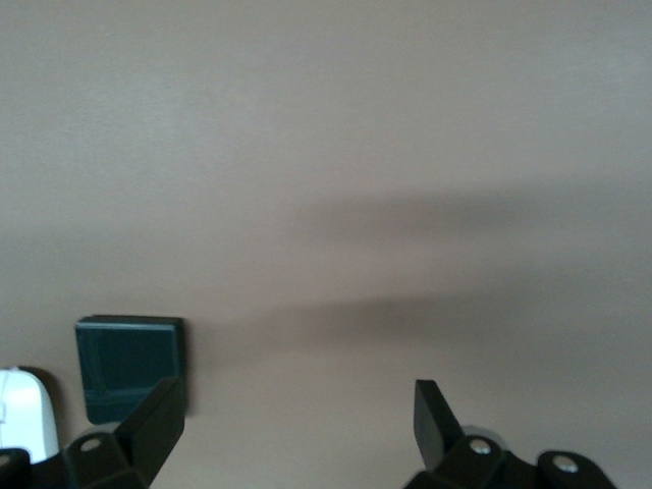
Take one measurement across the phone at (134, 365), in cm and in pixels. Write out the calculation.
Actual size: about 7.6 cm
Opposite edges: (80, 372), (184, 360)
Size in pixels = sqrt((184 - 80)^2 + (372 - 360)^2) = 105 px
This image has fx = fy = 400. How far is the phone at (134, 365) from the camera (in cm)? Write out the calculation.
Depth = focal length * actual size / size in pixels = 400 * 7.6 / 105 = 29.0 cm
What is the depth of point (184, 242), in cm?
28.1
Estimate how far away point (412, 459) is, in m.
0.314
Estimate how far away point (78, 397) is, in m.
0.308
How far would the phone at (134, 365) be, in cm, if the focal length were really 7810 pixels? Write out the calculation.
Depth = focal length * actual size / size in pixels = 7810 * 7.6 / 105 = 565.3 cm
